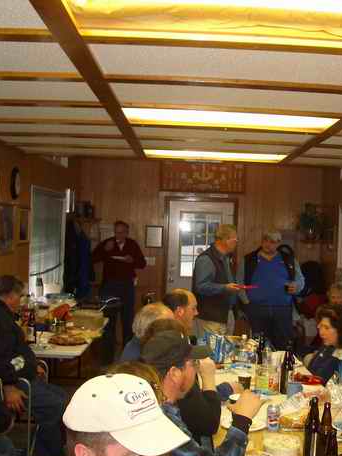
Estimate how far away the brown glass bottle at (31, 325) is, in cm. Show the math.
Endpoints: (30, 308), (31, 343)
Physical size ≈ 25.0 cm
Apparent size = √((31 − 30)² + (343 − 308)²) = 35 px
Focal length ≈ 650 px
Distance = focal length × physical size ÷ apparent size = 650 × 25.0 ÷ 35 = 464.3 cm
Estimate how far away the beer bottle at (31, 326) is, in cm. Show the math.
Endpoints: (30, 308), (31, 343)
Physical size ≈ 25.5 cm
Apparent size = √((31 − 30)² + (343 − 308)²) = 35 px
Distance = focal length × physical size ÷ apparent size = 650 × 25.5 ÷ 35 = 473.6 cm
